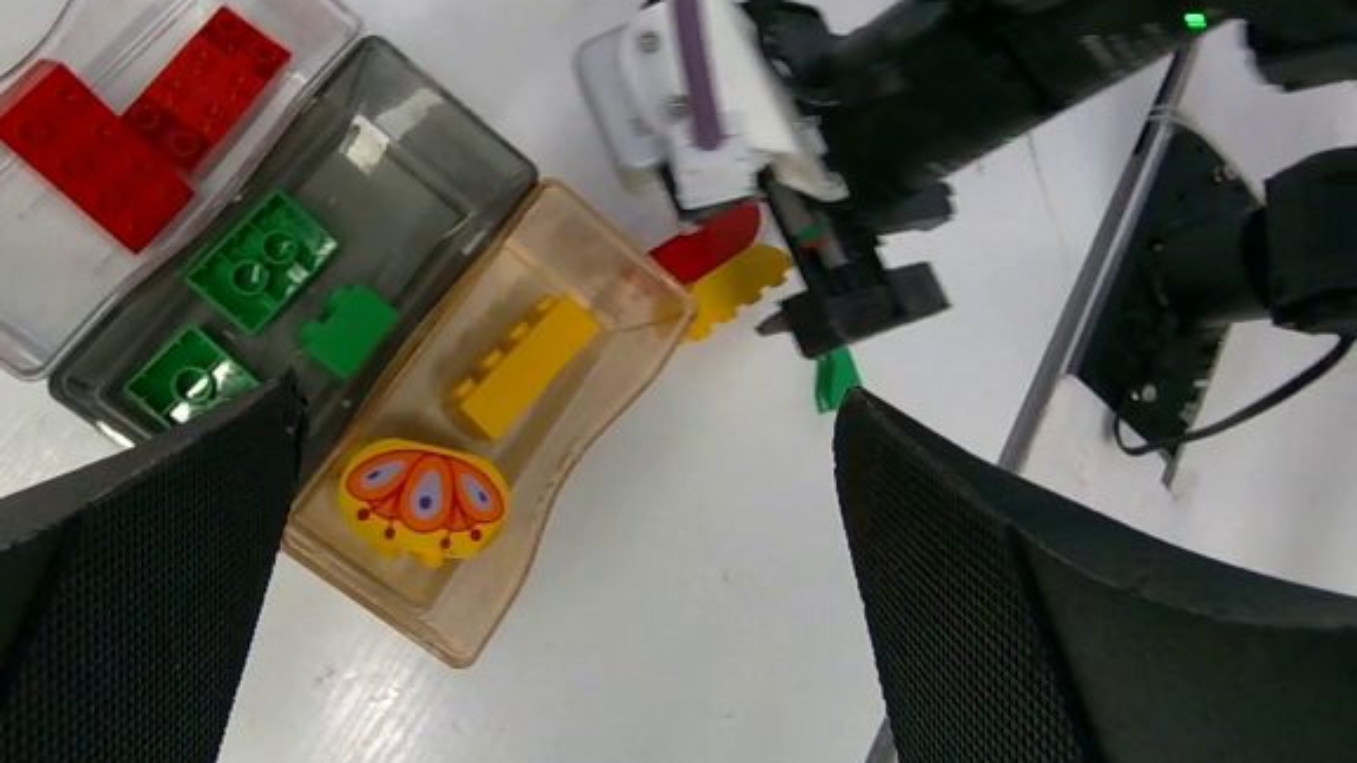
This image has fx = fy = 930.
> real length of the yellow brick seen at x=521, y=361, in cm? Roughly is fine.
7cm
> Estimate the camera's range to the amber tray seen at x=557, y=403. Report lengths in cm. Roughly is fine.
40cm
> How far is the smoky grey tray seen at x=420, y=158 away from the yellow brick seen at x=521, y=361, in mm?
98mm
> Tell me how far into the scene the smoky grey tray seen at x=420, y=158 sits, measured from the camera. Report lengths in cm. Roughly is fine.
39cm
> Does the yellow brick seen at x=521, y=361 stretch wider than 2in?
no
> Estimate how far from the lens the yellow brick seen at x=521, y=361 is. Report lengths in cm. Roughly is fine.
36cm
